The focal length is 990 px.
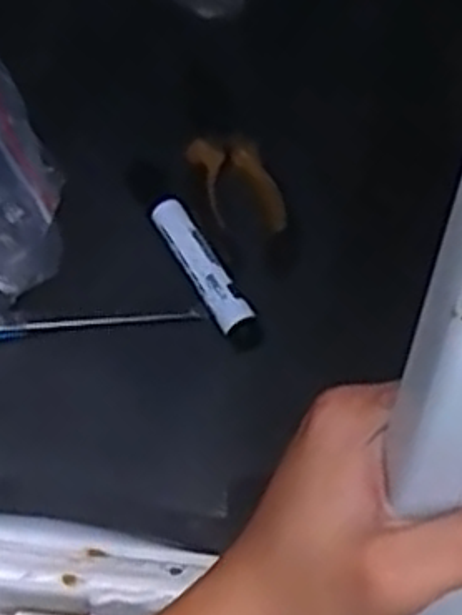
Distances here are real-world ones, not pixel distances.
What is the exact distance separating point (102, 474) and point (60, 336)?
0.233 ft

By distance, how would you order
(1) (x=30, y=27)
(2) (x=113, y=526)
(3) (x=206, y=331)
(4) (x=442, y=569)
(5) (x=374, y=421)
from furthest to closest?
(1) (x=30, y=27)
(3) (x=206, y=331)
(2) (x=113, y=526)
(5) (x=374, y=421)
(4) (x=442, y=569)

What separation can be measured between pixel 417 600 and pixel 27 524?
18.4cm

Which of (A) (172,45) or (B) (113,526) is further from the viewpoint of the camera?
(A) (172,45)

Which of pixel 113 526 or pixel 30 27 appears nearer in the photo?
pixel 113 526

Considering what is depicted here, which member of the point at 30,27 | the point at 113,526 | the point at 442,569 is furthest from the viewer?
the point at 30,27

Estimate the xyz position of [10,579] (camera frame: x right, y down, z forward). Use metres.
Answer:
(-0.091, 0.112, 0.416)

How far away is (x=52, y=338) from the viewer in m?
0.47

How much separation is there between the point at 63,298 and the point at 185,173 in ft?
0.35

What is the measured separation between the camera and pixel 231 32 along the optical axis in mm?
657

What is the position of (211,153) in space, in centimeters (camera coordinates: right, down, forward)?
(-1.1, -8.6, 54.7)

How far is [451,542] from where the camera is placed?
0.32 m

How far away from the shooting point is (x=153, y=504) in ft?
1.44

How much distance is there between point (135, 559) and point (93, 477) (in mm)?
41

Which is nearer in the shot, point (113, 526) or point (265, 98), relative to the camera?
point (113, 526)

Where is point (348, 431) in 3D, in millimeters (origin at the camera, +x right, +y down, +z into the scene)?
(40, 42, 348)

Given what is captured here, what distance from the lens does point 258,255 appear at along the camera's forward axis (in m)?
0.52

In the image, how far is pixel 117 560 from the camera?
16.79 inches

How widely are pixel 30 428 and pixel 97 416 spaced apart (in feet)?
0.10

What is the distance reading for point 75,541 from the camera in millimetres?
427

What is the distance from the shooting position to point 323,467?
1.131 ft

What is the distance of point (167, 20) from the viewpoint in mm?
604

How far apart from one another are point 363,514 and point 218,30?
39.9cm
